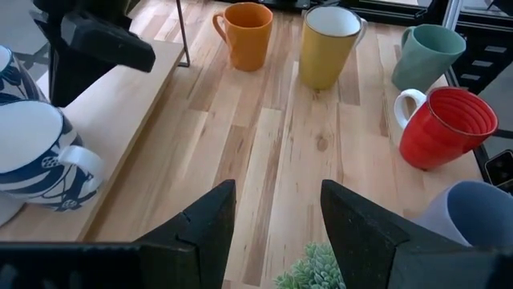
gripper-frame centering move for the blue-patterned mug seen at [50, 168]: Left by 19 centimeters, down by 4 centimeters.
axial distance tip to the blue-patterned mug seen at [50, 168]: 11 centimeters.
